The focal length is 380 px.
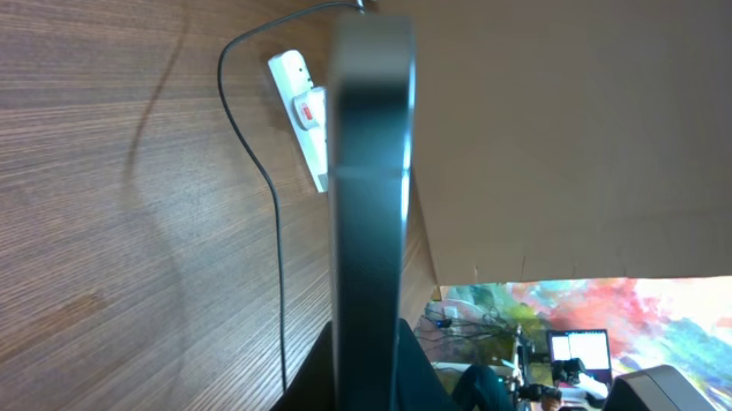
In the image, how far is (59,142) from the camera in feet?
0.928

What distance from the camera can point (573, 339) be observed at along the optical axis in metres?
2.172

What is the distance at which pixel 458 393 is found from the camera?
5.495 ft

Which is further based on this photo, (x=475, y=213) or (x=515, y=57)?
(x=475, y=213)

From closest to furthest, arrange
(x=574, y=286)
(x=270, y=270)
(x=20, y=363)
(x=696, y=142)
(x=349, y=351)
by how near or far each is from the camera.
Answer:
(x=349, y=351) < (x=20, y=363) < (x=270, y=270) < (x=696, y=142) < (x=574, y=286)

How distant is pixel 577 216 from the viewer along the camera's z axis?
821 millimetres

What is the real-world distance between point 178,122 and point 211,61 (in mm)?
94

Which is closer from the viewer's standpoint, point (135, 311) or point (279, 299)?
point (135, 311)

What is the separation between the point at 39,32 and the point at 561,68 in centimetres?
80.6

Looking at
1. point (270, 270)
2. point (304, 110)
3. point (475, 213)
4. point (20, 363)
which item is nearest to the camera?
point (20, 363)

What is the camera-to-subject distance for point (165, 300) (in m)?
0.343

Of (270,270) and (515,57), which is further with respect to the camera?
(515,57)

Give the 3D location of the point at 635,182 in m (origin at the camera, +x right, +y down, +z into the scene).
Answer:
(0.549, -0.046, 0.755)

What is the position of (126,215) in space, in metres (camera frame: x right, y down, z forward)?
(-0.207, 0.009, 0.320)

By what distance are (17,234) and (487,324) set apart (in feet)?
8.133

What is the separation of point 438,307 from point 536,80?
1.964 meters

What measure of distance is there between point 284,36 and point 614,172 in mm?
691

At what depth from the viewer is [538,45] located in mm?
755

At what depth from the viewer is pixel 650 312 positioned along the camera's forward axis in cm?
211.4

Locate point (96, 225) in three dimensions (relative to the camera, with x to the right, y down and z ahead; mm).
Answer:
(-217, 16, 298)

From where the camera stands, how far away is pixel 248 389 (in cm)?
41.6

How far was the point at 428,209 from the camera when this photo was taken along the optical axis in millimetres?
971

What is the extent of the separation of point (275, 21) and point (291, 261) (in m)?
0.340
